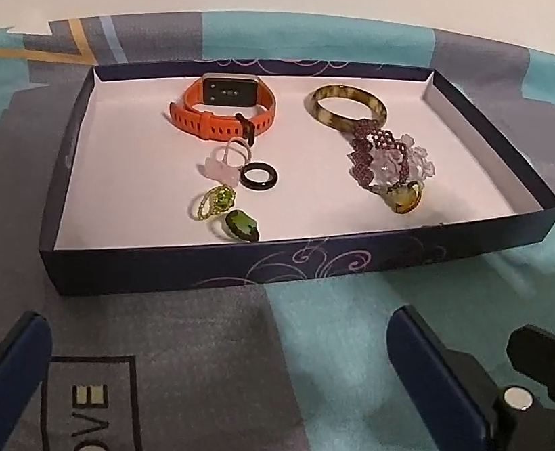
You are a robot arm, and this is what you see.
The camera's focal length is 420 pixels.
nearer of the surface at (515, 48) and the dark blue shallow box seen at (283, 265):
The dark blue shallow box seen at (283, 265).
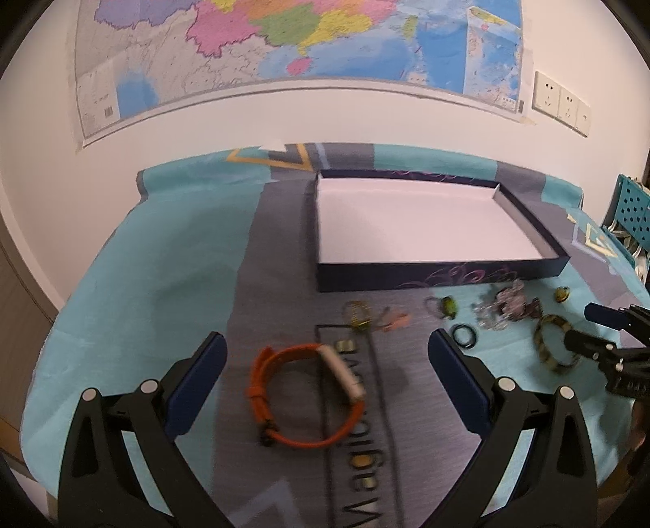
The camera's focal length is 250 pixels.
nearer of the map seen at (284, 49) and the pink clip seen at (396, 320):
The pink clip.
